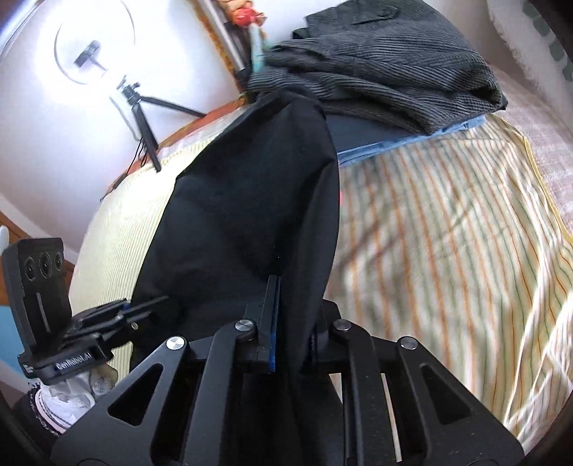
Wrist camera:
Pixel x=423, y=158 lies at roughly 6.5in from the camera.
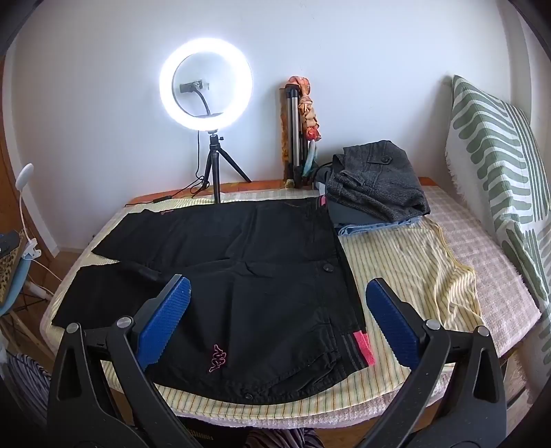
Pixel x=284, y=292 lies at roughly 12.2in from the camera.
